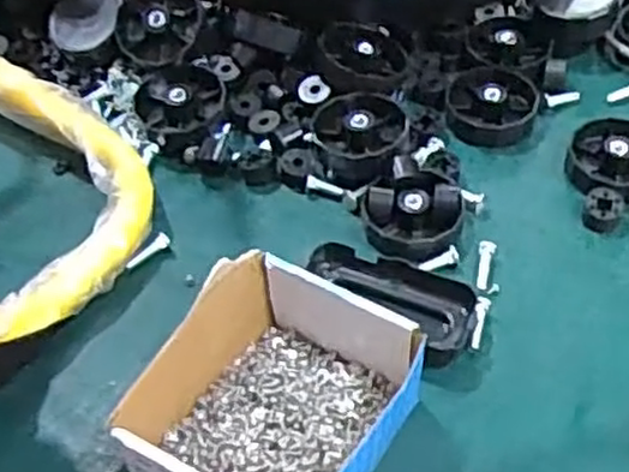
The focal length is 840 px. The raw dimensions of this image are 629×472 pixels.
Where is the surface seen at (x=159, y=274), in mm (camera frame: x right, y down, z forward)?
(-100, 25, 547)

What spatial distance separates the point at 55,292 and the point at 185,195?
12.0 centimetres

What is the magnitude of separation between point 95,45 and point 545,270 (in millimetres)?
366

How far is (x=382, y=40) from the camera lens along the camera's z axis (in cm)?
64.0

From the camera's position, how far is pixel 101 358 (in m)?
0.510

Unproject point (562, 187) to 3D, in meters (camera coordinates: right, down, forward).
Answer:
(0.174, -0.034, 0.584)

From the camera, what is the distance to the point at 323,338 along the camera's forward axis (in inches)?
19.30

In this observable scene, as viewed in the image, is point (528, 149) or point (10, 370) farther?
point (528, 149)

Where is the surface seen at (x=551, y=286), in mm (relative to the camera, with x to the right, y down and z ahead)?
(151, 32, 528)

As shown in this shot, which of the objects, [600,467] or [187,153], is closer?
[600,467]

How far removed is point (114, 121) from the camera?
0.630 m

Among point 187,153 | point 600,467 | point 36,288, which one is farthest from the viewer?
point 187,153

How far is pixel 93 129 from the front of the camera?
0.570 meters

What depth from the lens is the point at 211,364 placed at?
465 millimetres

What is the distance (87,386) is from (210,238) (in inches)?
5.06

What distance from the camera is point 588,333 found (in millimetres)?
504

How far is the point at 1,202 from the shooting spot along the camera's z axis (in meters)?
0.575

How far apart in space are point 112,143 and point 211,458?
23.2cm

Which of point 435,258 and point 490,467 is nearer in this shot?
point 490,467

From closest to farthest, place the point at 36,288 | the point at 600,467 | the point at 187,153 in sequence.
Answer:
the point at 600,467 → the point at 36,288 → the point at 187,153

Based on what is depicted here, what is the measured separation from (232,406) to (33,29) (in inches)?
15.24

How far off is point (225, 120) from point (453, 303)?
8.84 inches

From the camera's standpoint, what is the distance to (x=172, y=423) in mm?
444
